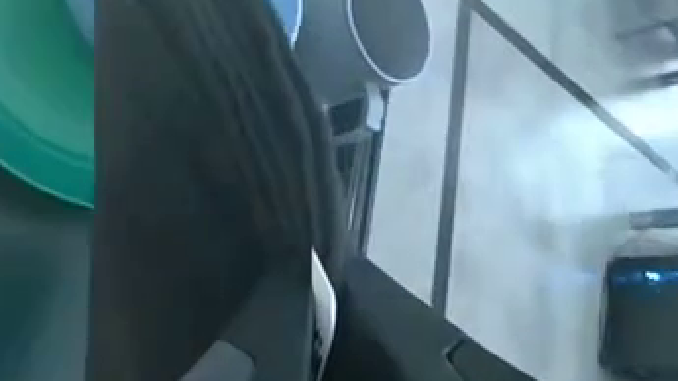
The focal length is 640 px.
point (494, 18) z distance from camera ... 2.488m
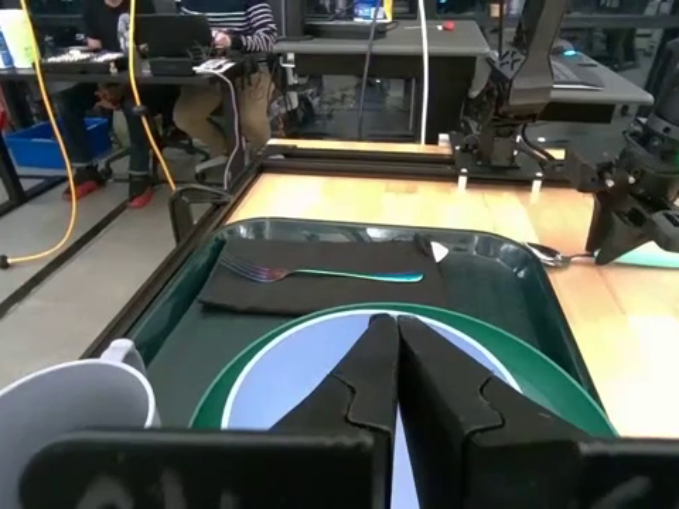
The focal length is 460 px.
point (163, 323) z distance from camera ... 0.396m
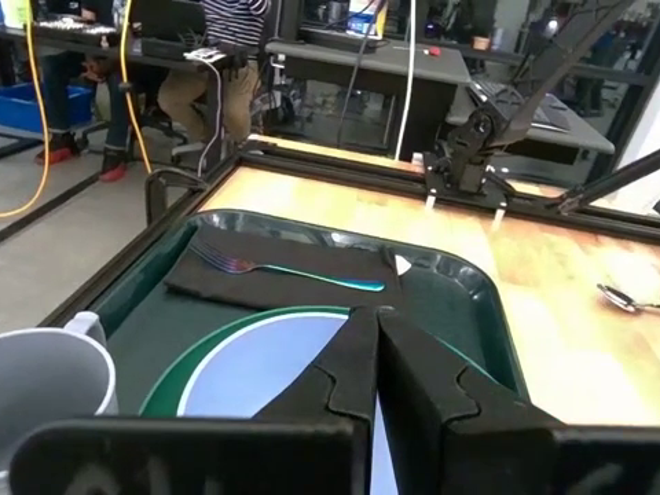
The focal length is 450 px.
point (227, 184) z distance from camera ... 0.657m
